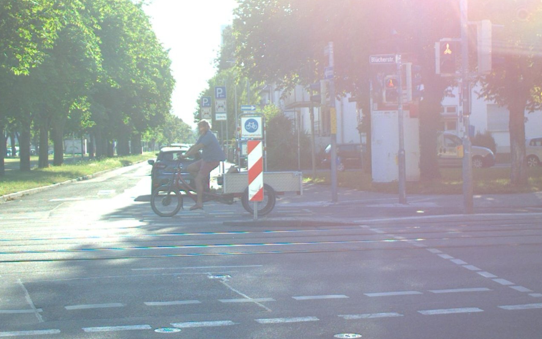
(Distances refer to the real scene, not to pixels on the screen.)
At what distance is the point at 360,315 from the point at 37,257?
22.5ft

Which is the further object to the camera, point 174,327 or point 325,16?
point 325,16

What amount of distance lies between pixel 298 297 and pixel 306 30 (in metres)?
32.0

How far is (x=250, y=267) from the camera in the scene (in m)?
16.4

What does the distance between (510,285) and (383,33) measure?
23184 mm

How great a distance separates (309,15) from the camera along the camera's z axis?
45.5 metres

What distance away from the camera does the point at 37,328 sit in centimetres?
1187

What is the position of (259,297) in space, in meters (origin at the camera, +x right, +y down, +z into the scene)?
(-0.11, 1.20, 13.79)

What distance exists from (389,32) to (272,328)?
25.7 meters

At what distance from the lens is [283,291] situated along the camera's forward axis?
560 inches

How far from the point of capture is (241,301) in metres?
13.4

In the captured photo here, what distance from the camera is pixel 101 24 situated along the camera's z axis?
7744cm

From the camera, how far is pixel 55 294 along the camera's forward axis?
46.4 ft

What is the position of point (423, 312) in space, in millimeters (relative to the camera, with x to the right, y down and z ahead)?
(1301, 1210, 12496)

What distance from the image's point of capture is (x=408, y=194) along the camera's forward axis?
3581 cm

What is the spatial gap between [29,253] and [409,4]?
20.6 m

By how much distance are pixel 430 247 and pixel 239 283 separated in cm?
438

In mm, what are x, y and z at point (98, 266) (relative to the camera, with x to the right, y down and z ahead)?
(-1971, 1106, 16746)

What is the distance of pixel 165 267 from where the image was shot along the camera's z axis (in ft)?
54.6
